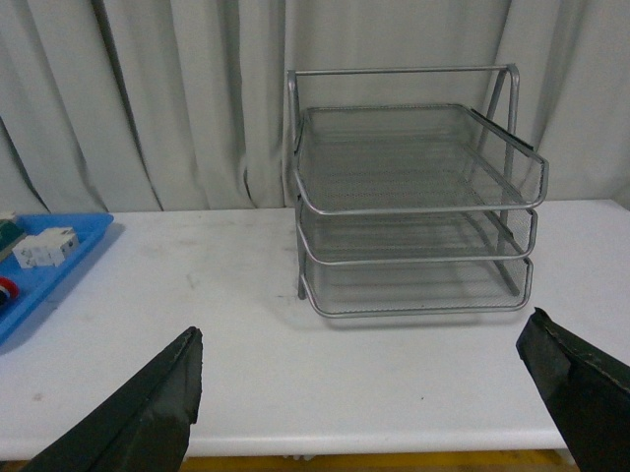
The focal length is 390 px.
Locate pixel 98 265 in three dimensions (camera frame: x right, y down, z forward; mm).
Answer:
(-341, 38, 613)

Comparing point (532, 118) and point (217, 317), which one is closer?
point (217, 317)

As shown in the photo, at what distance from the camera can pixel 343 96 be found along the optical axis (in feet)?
2.194

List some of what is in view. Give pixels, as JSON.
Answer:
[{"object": "rack", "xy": [413, 206]}]

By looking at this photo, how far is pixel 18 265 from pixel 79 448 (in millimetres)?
674

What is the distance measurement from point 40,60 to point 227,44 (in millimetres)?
281

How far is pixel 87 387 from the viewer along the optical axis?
415 mm

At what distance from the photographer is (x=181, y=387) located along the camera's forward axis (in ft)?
0.280

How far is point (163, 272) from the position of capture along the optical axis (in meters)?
0.589

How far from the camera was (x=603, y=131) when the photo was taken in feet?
2.202

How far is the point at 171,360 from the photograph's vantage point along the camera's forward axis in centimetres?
8.4

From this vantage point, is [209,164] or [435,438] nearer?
[435,438]

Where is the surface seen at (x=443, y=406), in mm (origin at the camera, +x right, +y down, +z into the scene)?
(124, 161, 378)

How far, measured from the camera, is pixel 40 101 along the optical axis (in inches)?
24.06

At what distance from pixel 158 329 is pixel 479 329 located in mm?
397

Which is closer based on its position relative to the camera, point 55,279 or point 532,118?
point 55,279

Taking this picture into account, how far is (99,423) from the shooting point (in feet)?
0.224

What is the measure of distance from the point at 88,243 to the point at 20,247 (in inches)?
3.45
